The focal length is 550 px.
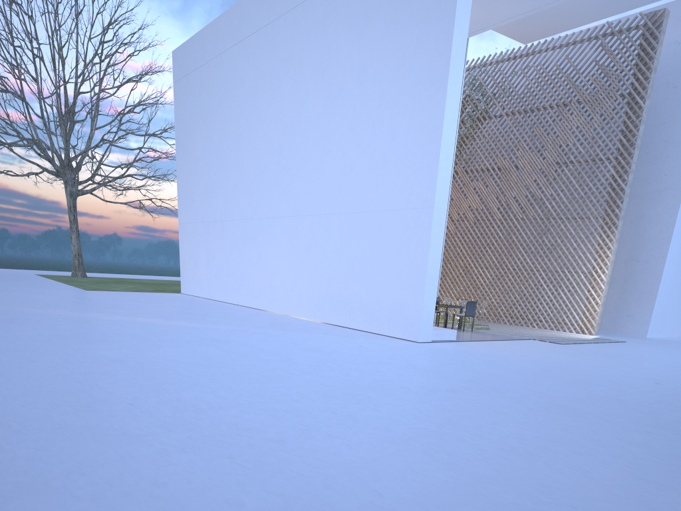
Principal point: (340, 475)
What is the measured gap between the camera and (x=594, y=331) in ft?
28.2

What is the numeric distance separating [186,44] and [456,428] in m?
10.8

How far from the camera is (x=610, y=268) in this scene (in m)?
8.32

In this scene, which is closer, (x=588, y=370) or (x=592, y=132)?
(x=588, y=370)

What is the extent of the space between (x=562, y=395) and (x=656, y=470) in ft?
5.15

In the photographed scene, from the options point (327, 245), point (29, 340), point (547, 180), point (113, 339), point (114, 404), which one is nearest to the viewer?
point (114, 404)

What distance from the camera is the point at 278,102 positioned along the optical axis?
7.74 meters

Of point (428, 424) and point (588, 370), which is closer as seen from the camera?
point (428, 424)

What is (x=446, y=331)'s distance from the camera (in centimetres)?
648

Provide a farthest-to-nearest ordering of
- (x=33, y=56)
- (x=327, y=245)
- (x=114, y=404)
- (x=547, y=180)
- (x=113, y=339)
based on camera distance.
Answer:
(x=33, y=56), (x=547, y=180), (x=327, y=245), (x=113, y=339), (x=114, y=404)

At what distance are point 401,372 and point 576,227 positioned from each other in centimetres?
598

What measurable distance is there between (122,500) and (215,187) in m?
9.68

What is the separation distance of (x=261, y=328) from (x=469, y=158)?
5830 mm

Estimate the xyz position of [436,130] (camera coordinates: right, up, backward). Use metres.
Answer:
(0.97, 3.48, -5.53)

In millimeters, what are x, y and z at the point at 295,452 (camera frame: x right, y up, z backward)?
(-189, 96, -2301)

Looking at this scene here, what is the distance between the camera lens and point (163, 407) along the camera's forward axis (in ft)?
9.36

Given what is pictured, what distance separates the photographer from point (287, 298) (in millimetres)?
8356

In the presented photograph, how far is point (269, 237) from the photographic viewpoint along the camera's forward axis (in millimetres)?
8531

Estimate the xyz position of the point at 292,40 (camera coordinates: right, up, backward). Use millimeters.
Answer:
(-639, 5768, -7253)

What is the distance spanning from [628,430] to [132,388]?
2835 mm

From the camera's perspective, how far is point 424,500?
1911 mm

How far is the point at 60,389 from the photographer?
3.08 metres

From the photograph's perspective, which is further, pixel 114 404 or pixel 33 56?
pixel 33 56
